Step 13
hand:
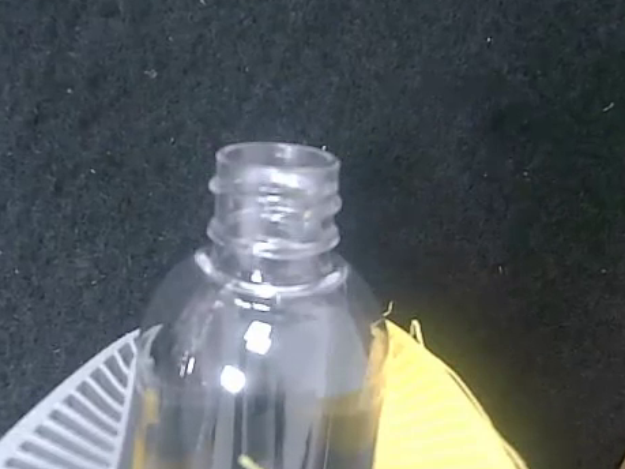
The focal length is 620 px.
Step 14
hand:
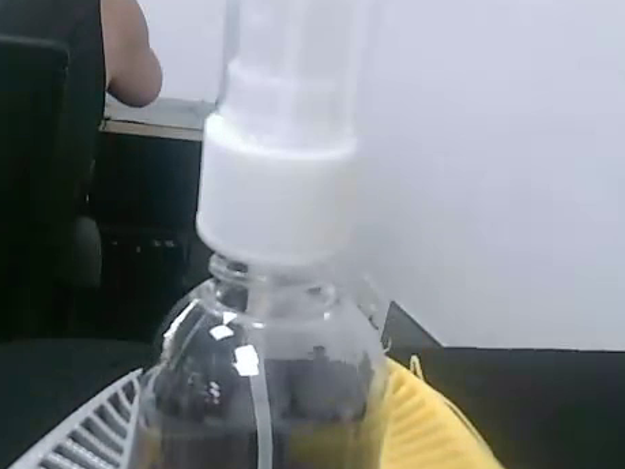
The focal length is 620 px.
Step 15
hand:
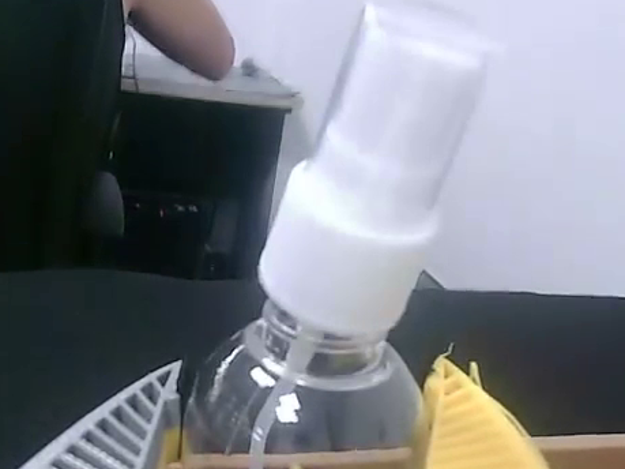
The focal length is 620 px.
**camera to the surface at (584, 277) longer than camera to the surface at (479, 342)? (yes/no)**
Yes

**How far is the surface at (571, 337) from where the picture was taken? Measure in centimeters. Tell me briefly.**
37.8 cm.

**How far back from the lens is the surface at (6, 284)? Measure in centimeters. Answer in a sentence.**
The surface at (6, 284) sits about 30.8 cm away.

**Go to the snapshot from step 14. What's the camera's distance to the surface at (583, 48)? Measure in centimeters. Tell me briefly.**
Somewhere near 96.6 cm.

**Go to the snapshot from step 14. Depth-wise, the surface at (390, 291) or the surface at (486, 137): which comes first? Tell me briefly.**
Should be the surface at (486, 137).

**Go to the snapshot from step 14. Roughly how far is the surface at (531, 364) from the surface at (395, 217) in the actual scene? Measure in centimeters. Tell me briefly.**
Estimated: 102.8 cm.

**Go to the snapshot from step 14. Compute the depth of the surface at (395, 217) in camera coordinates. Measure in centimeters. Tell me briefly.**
Around 147.4 cm.

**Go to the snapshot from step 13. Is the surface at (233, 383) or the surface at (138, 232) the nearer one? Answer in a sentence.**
The closer one is the surface at (233, 383).

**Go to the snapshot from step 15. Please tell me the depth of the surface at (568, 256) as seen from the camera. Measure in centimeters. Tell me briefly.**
Maybe 99.2 cm.

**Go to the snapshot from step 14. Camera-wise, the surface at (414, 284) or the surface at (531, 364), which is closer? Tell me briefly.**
The surface at (531, 364), by the look of it.

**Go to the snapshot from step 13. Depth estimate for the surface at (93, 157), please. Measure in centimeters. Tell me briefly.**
13.9 cm, roughly.

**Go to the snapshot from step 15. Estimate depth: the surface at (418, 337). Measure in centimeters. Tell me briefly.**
34.1 cm from the camera.

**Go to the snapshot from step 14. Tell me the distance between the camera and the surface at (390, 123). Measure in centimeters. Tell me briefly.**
152.9 cm from the camera.

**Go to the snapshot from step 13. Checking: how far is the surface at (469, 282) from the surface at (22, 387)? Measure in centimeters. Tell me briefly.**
10.8 cm or so.

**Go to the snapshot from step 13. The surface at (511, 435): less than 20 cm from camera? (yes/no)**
Yes

